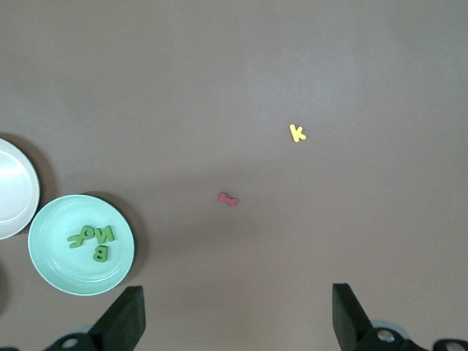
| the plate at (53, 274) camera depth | 24.1 in. |
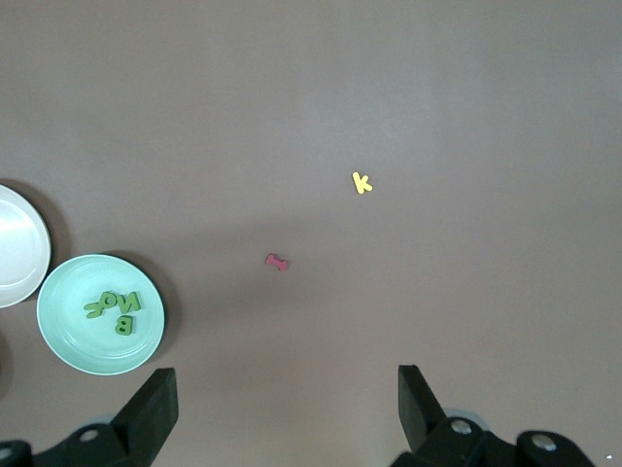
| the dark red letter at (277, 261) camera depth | 23.4 in. |
